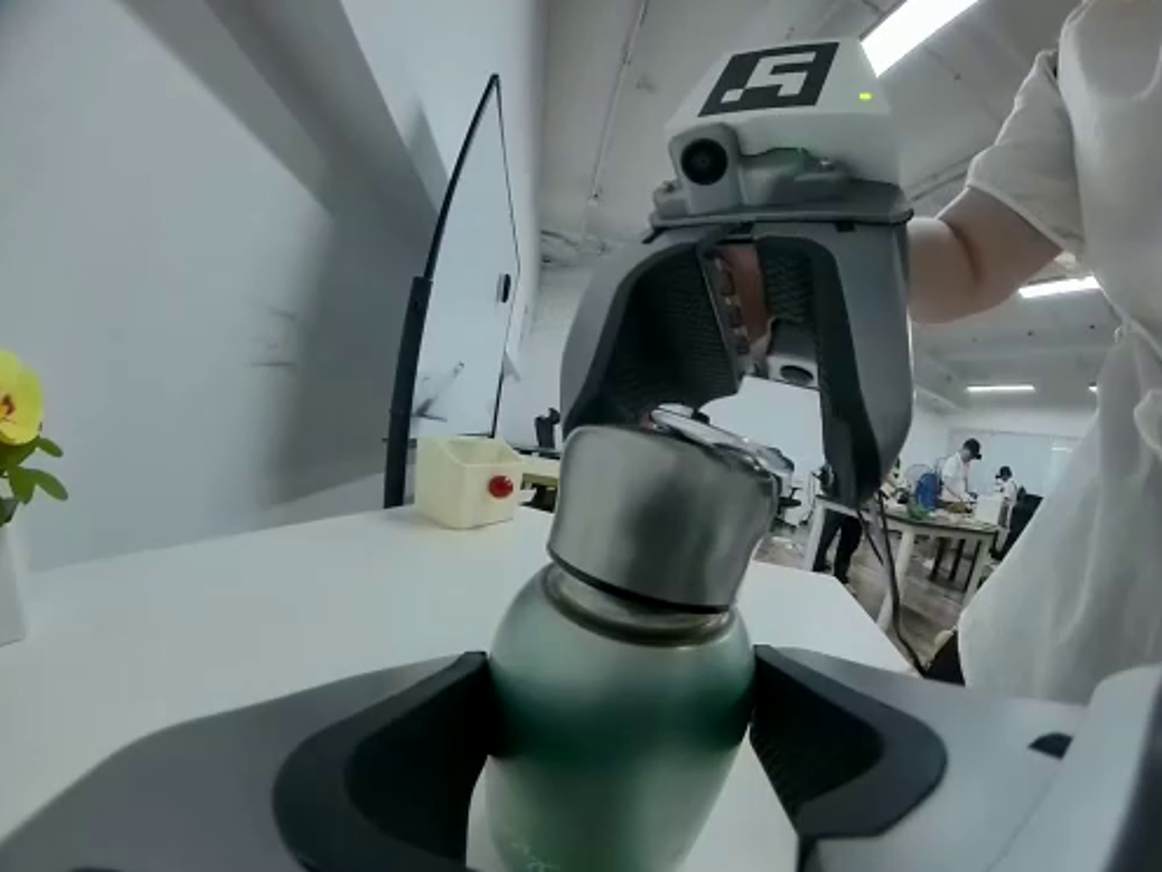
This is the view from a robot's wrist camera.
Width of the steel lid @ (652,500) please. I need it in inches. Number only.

2.0

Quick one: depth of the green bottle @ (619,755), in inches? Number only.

2.9

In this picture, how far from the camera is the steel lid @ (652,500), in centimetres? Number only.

7.5

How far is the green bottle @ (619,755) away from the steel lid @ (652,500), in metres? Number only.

0.064

